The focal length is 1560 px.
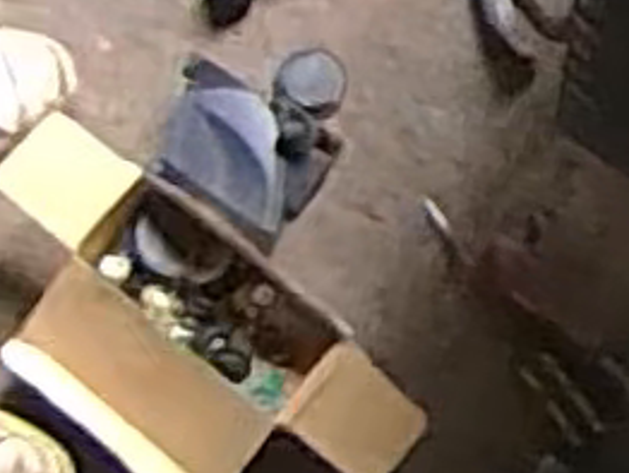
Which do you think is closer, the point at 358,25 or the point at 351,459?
the point at 351,459

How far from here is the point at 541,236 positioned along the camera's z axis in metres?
1.059

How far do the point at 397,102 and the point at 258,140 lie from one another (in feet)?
0.331

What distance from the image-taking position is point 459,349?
1045 mm

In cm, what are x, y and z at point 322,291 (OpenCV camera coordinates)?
(0.6, 3.7, 106.0)

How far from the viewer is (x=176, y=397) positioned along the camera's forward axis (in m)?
1.025

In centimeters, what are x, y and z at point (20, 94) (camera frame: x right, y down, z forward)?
(-19.6, -9.5, 107.6)

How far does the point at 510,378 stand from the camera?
3.396ft

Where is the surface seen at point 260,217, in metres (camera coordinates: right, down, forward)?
(-0.036, -0.013, 1.068)

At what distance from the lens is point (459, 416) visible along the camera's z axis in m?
1.034

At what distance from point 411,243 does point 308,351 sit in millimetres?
103

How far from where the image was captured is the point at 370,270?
1.065 meters

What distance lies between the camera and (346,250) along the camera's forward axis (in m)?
1.069

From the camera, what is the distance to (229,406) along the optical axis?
1.024 meters

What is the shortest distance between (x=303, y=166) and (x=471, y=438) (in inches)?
8.66

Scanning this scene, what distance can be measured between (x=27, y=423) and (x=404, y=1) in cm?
38.9

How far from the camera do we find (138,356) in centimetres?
103.2

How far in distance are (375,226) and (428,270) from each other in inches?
1.86

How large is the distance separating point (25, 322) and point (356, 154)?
0.817 ft
